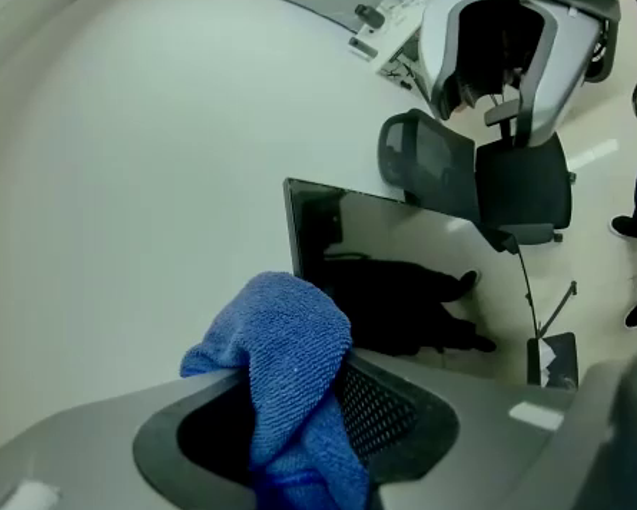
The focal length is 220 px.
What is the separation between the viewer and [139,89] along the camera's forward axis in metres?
0.447

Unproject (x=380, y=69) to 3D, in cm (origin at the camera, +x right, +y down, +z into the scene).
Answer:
(45.5, -125.5, 118.7)

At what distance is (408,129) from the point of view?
30.84 inches

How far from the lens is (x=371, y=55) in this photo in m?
1.173

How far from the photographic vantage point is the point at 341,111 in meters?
0.883

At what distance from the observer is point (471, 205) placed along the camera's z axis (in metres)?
0.922

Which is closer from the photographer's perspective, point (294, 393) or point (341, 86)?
point (294, 393)

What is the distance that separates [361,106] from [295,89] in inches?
14.48

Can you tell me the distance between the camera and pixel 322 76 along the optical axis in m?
0.904

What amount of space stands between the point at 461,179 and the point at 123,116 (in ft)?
4.429

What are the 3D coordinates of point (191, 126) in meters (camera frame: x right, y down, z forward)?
(-0.378, -0.393, 0.525)

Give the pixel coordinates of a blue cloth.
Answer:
(275,331)

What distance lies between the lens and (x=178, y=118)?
1.663ft

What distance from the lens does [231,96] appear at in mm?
617

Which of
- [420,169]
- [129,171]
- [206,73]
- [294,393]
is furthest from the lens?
[420,169]

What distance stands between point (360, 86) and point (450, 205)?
2.674 ft

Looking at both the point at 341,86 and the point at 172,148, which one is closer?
the point at 172,148

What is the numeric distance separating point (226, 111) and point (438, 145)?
0.891 metres
